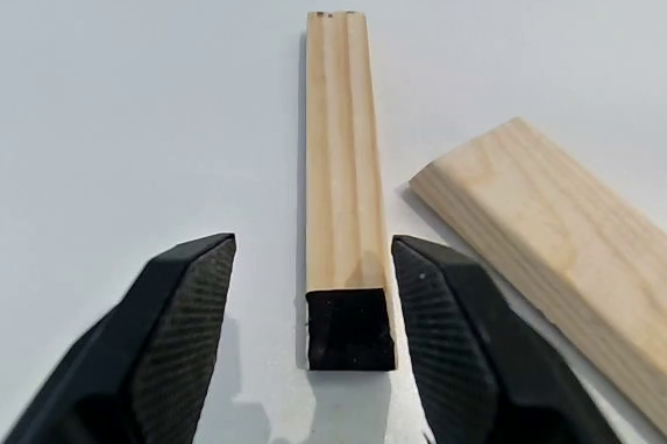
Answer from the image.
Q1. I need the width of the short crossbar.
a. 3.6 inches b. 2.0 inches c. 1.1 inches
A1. c

